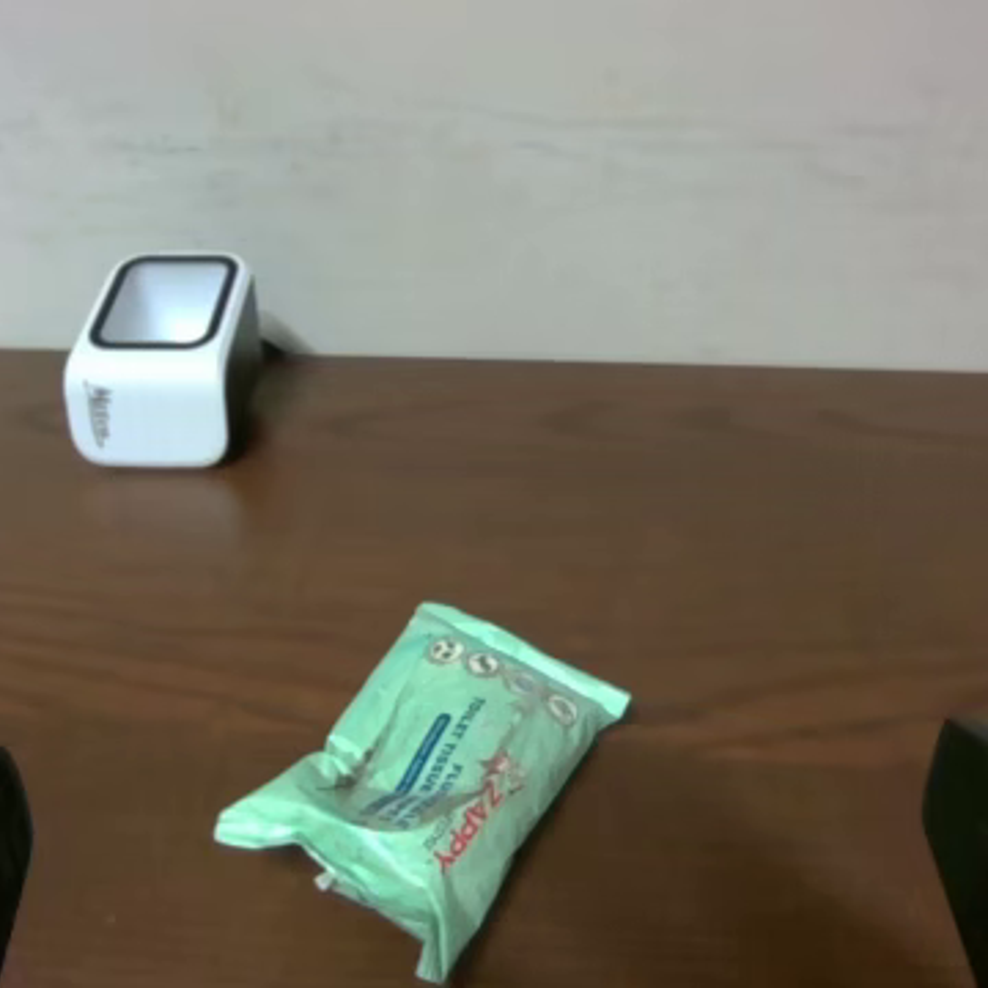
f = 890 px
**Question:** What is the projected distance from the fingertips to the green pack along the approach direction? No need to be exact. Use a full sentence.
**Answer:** Measured along the approach axis, the fingertips are short of the green pack by 124 millimeters.

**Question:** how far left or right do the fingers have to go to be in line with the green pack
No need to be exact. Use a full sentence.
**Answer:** The TCP must translate sideways to align with the green pack, by 15 millimeters left.

